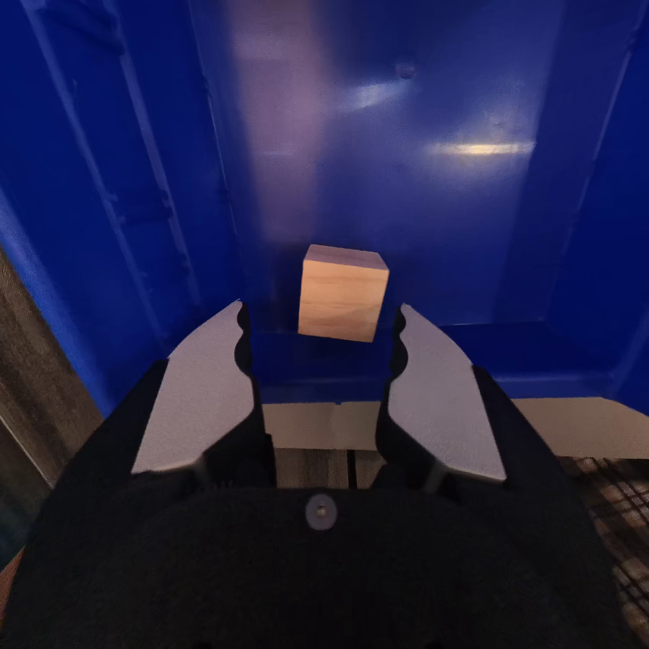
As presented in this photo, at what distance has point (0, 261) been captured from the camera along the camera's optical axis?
0.974 meters

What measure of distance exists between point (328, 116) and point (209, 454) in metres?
0.147

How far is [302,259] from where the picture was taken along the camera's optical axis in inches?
6.30

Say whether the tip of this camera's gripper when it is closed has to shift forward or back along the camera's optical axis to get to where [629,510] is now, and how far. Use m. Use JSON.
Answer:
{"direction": "forward", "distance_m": 0.163}

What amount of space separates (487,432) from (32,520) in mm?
2921

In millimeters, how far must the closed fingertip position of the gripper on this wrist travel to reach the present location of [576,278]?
136

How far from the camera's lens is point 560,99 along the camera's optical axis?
0.123 meters

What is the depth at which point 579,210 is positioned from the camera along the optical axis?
0.462 ft

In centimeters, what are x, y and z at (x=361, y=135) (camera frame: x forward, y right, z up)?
(13.2, 1.8, 9.2)

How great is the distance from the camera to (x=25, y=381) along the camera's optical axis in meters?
1.238

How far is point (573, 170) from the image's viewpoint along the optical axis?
135 millimetres

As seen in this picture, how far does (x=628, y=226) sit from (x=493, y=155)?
66mm

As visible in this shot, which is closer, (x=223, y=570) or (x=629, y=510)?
(x=223, y=570)

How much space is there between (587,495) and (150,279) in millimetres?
498

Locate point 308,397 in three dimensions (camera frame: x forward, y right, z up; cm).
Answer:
(14.7, -0.8, -3.9)

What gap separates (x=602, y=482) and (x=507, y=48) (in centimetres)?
46.0

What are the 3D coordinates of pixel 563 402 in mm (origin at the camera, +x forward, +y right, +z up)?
(203, 178, -58)

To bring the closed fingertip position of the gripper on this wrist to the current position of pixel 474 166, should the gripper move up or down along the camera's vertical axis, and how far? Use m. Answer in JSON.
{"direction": "up", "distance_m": 0.069}

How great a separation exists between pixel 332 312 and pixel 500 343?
101mm

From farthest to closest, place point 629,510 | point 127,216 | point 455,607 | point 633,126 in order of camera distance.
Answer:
point 629,510 → point 633,126 → point 127,216 → point 455,607

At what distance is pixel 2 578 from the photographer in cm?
24.3

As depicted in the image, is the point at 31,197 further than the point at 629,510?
No

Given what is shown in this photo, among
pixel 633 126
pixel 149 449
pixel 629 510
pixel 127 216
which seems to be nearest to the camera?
pixel 149 449

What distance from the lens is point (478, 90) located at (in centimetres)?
12.3

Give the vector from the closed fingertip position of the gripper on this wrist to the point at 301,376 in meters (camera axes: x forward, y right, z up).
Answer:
(0.002, -0.012, -0.038)

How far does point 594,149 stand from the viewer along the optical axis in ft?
0.427

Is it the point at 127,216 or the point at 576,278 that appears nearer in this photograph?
the point at 127,216
